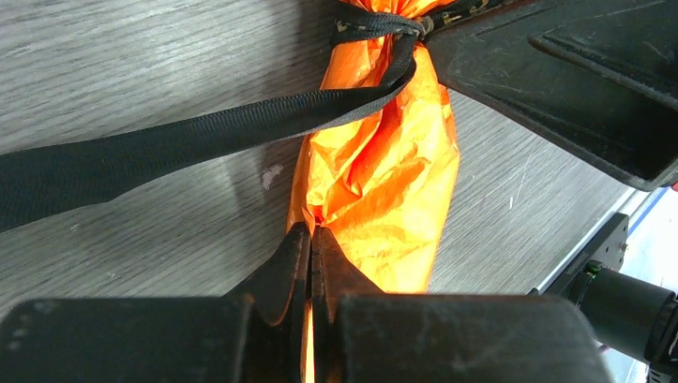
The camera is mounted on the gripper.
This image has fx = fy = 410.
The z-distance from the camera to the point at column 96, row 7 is 10 cm.
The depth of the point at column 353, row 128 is 13 cm.
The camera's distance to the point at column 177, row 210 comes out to 13 cm.
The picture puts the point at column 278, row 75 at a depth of 14 cm.
